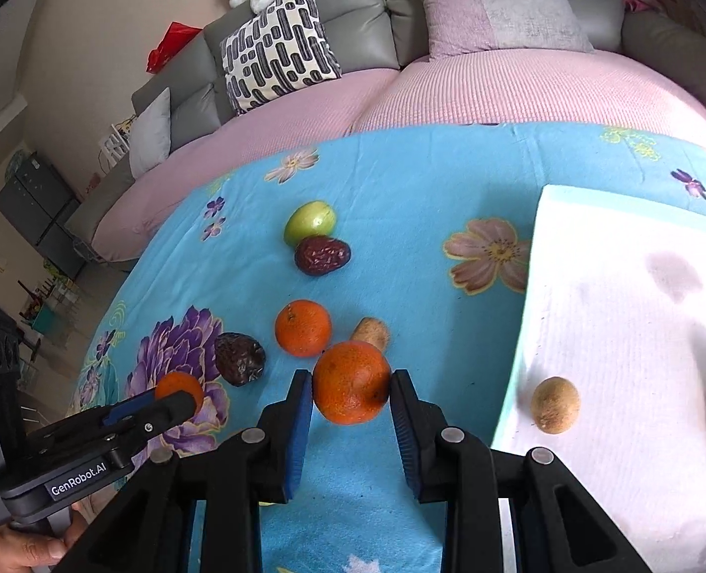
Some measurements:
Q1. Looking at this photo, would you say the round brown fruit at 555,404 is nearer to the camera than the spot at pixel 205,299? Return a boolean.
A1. True

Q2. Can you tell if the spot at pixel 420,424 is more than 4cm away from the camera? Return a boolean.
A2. True

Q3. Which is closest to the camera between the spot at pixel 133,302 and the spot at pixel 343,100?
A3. The spot at pixel 133,302.

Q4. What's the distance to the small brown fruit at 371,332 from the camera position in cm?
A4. 17.3cm.

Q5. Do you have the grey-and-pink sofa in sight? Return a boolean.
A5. True

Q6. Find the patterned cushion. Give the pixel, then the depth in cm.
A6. 279,48, 66.6cm

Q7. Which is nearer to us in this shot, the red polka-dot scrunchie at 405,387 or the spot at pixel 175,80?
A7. Not in frame.

